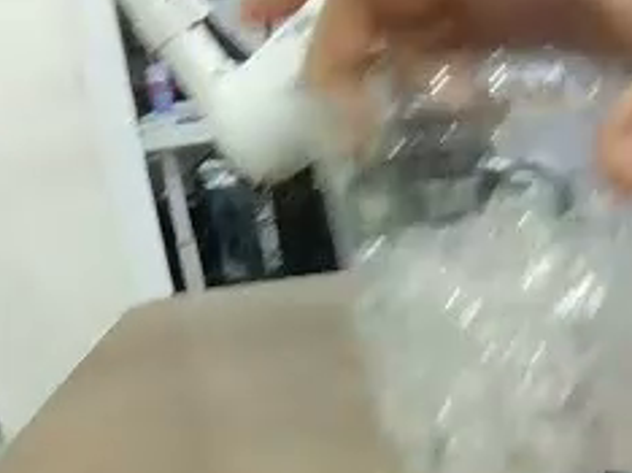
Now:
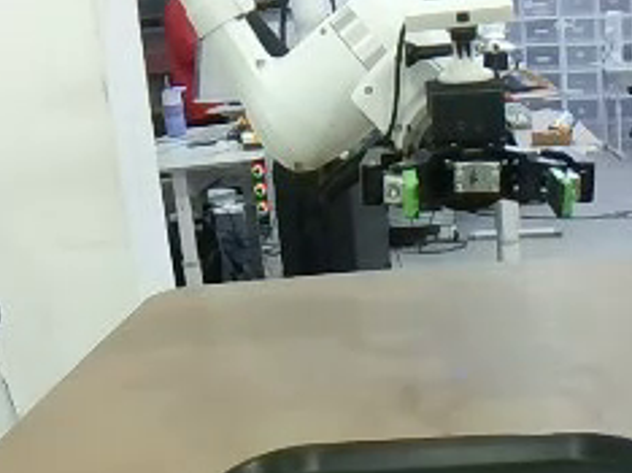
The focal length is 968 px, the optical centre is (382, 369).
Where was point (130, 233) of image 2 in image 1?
[116, 225]
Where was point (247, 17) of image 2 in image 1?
[203, 23]
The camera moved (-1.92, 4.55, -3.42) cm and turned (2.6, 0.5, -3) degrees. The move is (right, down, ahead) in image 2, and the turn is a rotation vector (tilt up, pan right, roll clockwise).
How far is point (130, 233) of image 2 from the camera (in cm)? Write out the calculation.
In image 1: (116, 225)
Lens distortion: too large to triangulate
Estimated depth ≈ 184.1 cm
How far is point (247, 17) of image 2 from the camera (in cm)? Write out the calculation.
In image 1: (203, 23)
Lens distortion: too large to triangulate
Estimated depth ≈ 75.1 cm
